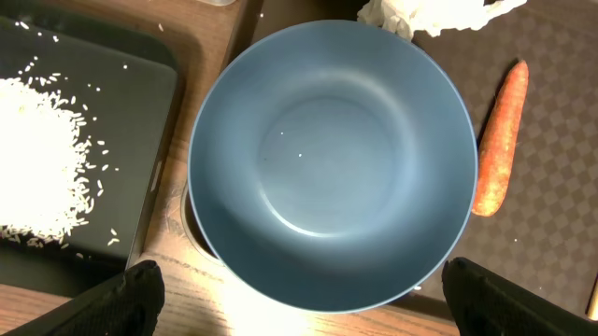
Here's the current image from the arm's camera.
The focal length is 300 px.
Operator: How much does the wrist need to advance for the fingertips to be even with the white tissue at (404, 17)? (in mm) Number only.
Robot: 192
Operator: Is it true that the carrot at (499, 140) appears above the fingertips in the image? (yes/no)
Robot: yes
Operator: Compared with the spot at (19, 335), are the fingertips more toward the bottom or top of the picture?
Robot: top
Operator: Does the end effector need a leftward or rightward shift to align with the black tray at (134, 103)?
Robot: left
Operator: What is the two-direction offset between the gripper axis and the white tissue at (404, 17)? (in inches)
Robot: right 3.2, up 2.9
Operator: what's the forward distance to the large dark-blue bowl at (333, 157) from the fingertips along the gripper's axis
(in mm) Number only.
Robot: 160
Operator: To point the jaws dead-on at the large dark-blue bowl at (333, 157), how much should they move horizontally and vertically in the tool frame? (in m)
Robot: right 0.027, down 0.031
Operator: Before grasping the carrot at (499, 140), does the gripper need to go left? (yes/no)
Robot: no
